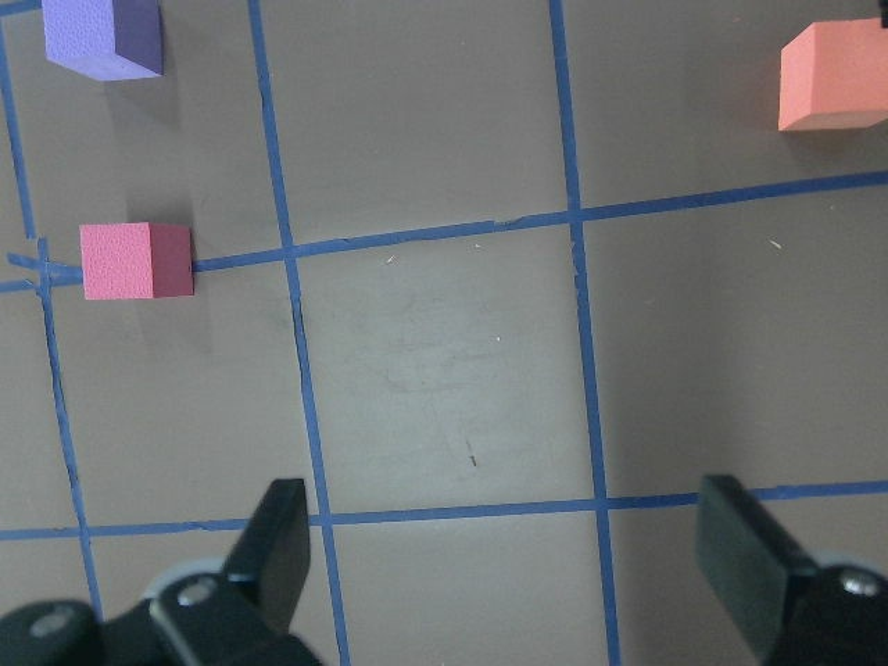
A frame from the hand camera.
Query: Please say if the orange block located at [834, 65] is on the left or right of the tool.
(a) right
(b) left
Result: a
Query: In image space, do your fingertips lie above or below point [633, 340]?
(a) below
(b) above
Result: a
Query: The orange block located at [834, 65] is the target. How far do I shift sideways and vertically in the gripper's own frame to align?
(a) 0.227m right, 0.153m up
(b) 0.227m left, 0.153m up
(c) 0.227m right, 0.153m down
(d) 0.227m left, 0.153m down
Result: a
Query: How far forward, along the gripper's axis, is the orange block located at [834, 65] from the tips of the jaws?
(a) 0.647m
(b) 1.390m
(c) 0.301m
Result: c
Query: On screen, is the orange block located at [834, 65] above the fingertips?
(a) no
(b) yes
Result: b
